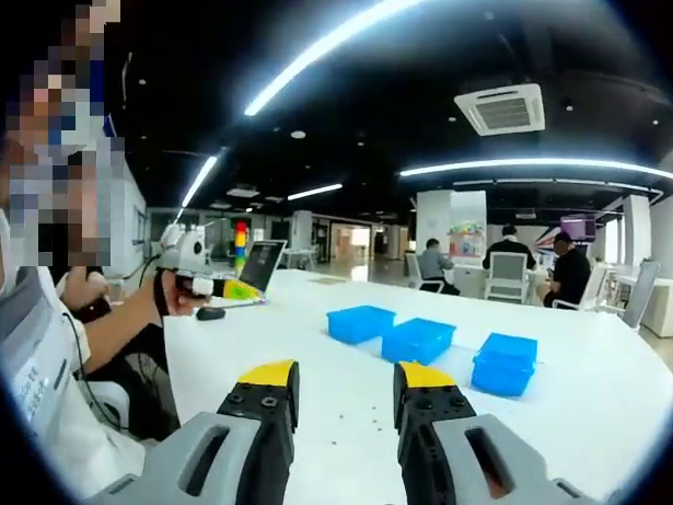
Operator: The spot at pixel (212,217) closer than 3 m to the lens?
Robot: Nope.
Operator: The spot at pixel (250,204) closer than 10 m to the lens?
Robot: Yep.
Operator: The spot at pixel (495,132) closer than 3.5 m to the lens?
Robot: Yep.
